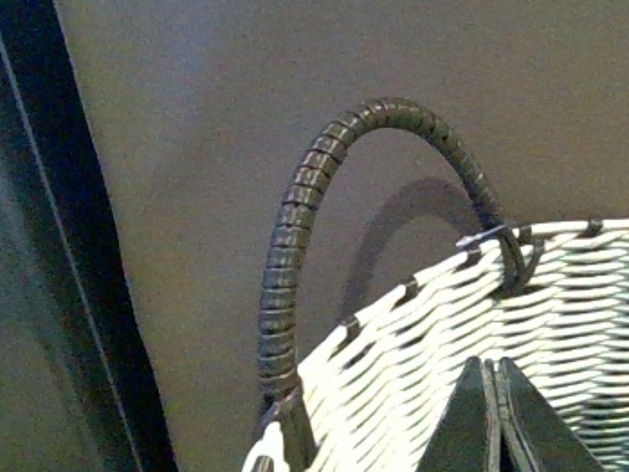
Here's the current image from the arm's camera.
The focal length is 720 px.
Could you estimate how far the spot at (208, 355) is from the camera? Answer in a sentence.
The range from the camera to the spot at (208, 355) is 416mm.
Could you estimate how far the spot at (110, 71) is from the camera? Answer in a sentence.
The range from the camera to the spot at (110, 71) is 328mm.
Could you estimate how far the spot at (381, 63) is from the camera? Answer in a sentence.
The range from the camera to the spot at (381, 63) is 307mm.
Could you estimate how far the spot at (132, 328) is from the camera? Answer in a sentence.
The range from the camera to the spot at (132, 328) is 430mm.
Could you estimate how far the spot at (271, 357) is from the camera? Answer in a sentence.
The range from the camera to the spot at (271, 357) is 224mm.
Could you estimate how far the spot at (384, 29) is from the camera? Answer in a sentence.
The range from the camera to the spot at (384, 29) is 299mm.
